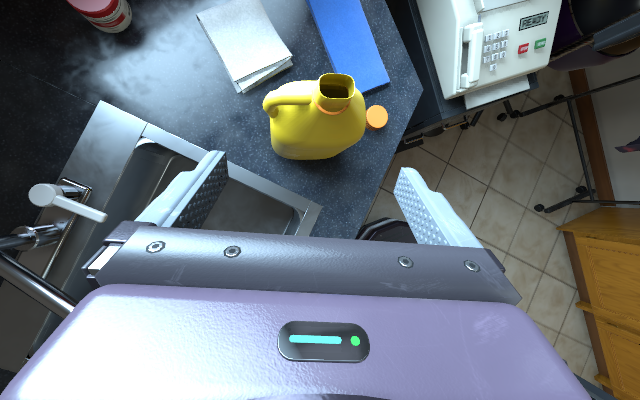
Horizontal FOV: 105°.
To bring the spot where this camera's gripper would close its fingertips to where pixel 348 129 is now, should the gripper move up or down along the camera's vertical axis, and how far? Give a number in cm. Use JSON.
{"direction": "up", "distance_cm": 8.1}

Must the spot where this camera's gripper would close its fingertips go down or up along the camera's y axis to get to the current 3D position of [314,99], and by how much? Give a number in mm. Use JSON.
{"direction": "up", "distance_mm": 102}

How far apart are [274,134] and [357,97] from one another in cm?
13.0

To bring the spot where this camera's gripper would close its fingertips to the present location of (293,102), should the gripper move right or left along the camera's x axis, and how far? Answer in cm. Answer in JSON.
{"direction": "left", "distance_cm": 2.8}

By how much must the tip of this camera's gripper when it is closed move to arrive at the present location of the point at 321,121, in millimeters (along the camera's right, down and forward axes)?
(6, -84, 160)

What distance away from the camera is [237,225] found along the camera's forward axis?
64.1cm

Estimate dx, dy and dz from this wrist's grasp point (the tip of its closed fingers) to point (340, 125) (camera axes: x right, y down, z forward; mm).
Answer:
(31, -83, 172)

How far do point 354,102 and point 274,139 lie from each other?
0.458 ft

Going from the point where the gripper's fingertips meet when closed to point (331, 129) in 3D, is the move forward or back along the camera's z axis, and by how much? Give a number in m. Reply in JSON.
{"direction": "forward", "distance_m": 0.177}

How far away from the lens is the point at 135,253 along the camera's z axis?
6.6 cm

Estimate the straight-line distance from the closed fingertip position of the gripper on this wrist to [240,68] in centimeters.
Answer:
41.1

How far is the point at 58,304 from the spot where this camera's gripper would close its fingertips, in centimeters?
35.6

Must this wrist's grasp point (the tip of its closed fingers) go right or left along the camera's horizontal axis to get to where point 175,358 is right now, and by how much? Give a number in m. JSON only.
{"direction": "left", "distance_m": 0.023}

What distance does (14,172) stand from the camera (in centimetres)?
42.8

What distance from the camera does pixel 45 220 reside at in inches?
16.66

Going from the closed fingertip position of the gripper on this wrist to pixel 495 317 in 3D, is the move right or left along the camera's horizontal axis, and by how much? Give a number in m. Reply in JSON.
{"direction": "right", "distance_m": 0.046}

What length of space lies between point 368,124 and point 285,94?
27.4 centimetres

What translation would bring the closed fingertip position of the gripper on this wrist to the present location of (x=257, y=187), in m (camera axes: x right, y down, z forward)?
(-0.122, -0.008, 0.338)

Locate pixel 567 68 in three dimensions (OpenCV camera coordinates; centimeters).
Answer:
(93.6, -49.7, 93.8)

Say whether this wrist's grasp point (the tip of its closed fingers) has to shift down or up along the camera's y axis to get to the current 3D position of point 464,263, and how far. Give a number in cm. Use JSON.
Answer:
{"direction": "down", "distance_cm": 3.7}
